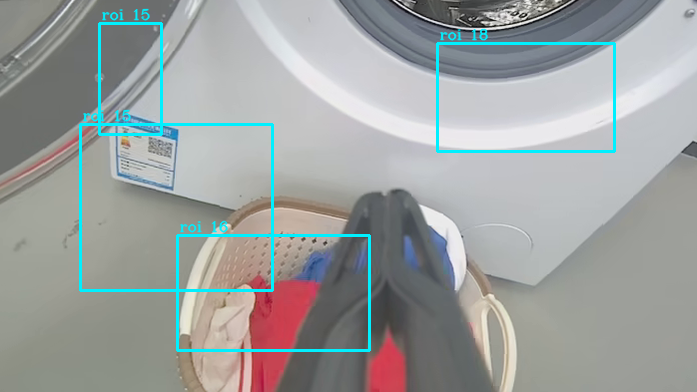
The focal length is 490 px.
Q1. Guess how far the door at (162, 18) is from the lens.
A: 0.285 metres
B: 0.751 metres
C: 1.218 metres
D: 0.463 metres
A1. A

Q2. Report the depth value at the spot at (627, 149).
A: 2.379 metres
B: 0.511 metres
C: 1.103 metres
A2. B

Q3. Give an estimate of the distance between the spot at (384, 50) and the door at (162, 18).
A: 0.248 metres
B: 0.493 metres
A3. A

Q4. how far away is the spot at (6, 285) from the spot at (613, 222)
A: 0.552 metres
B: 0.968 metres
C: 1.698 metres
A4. B

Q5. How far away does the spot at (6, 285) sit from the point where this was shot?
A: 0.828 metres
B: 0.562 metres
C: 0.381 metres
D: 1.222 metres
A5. B

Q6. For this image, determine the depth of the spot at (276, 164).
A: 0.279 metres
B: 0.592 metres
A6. B

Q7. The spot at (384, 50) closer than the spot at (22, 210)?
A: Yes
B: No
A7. A

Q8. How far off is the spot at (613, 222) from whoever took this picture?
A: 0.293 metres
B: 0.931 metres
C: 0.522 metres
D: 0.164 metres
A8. B

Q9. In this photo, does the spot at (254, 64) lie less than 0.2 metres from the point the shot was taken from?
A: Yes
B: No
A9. B

